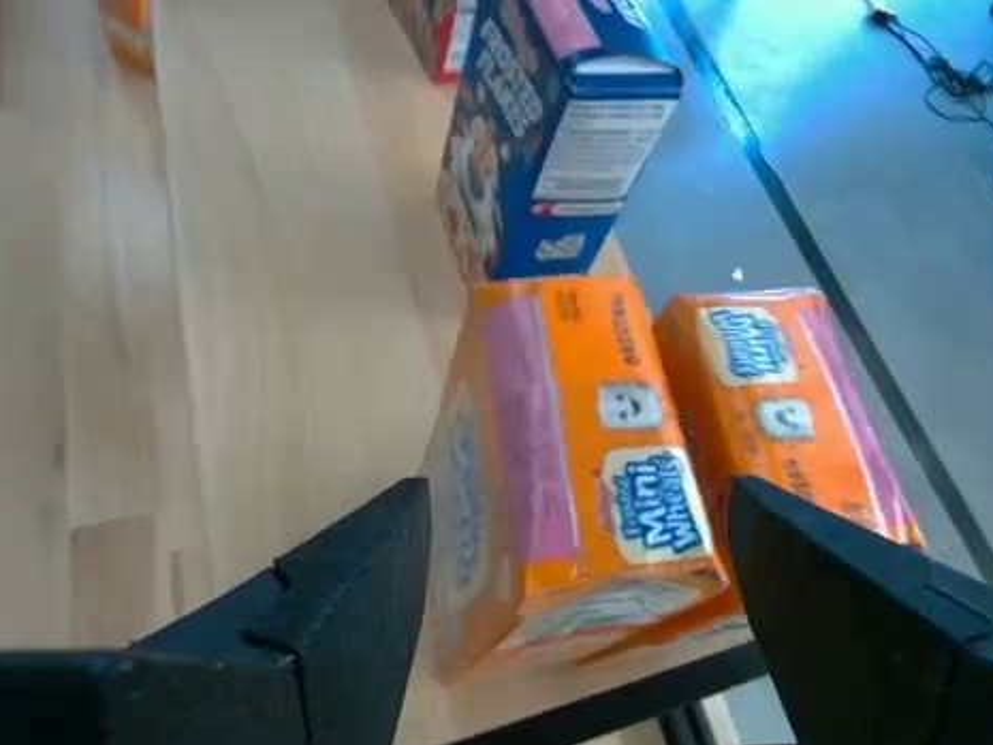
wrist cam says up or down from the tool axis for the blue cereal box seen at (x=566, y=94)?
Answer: Pointing the TCP at the blue cereal box seen at (x=566, y=94) means moving it in the image up.
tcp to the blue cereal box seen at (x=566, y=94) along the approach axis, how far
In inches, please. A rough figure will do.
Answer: The gripper's remaining advance to be level with the blue cereal box seen at (x=566, y=94) is 5 inches.
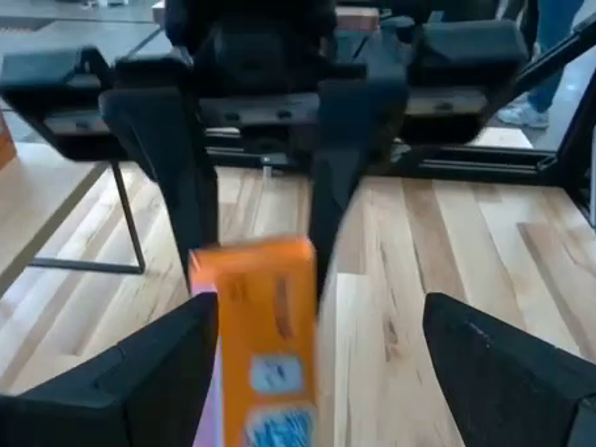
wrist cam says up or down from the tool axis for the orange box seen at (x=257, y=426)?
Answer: Pointing the TCP at the orange box seen at (x=257, y=426) means moving it in the image down.
